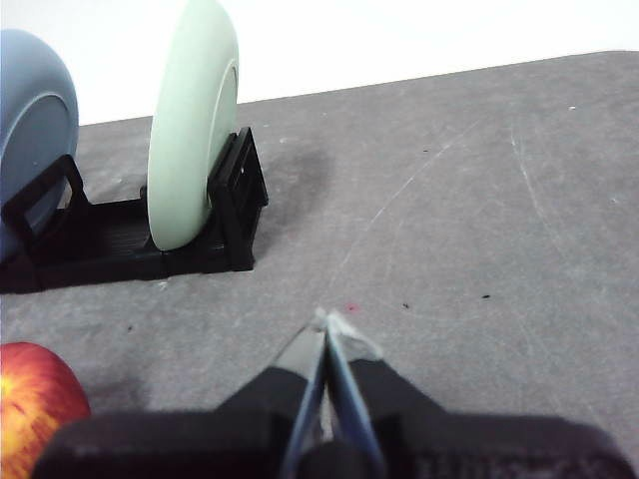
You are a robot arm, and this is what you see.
Pulling the apple at x=43, y=396 toward the side edge of the photo it's farthest from: left or right?
=> Right
Stitching this image onto the right end of a panorama, would the light blue plate at x=38, y=104 sit nearer the stitch line than the far edge?
=> Yes
